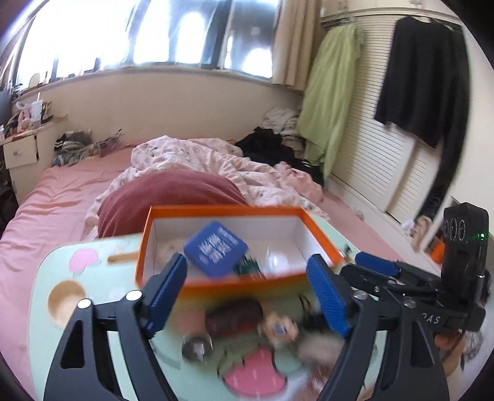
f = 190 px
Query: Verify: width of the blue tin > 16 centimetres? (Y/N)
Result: N
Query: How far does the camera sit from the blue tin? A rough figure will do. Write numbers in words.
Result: Twenty-three centimetres
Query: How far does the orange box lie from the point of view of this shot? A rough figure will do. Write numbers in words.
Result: Twenty-eight centimetres
